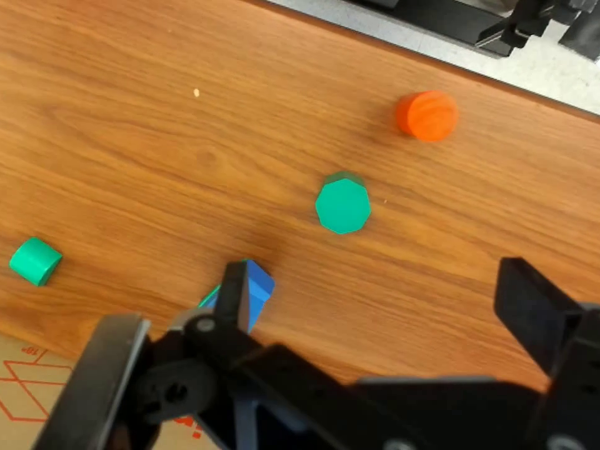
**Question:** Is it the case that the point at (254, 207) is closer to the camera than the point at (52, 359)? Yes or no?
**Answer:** Yes.

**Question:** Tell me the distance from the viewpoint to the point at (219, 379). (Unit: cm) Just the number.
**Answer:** 10

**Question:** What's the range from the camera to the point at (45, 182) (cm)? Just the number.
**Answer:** 39

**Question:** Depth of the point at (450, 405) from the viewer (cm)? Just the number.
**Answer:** 9

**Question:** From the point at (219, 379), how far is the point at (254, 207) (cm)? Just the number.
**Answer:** 28

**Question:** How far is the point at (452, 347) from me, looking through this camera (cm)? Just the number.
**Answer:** 39

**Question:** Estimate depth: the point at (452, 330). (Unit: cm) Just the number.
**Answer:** 39

